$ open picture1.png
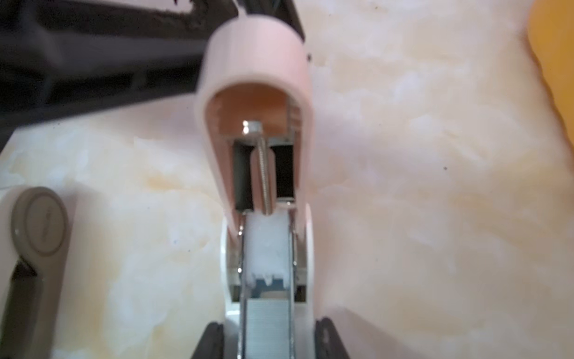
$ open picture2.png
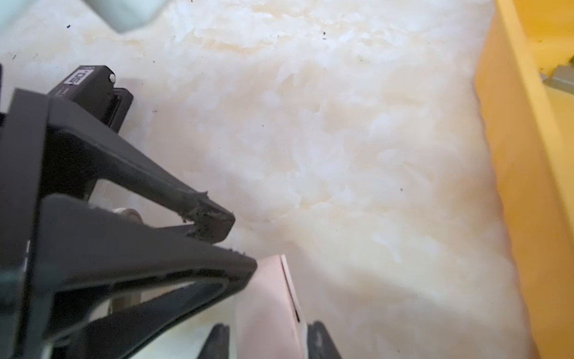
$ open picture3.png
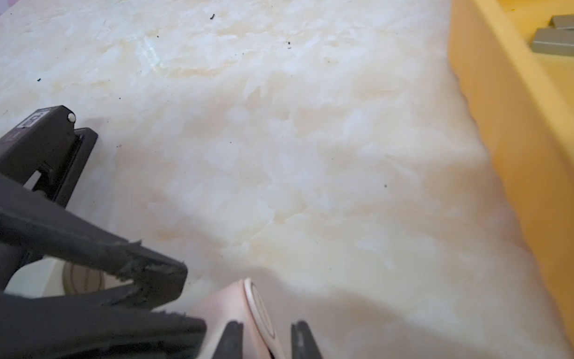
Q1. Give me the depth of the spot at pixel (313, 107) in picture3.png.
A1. 7.7 inches

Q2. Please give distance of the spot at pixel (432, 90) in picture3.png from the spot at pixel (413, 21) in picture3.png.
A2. 2.6 inches

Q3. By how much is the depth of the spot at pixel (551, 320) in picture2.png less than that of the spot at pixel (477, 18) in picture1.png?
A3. 2.0 inches

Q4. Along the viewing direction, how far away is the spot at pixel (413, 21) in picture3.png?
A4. 8.6 inches

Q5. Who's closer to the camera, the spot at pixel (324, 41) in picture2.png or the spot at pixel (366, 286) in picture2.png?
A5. The spot at pixel (366, 286) in picture2.png

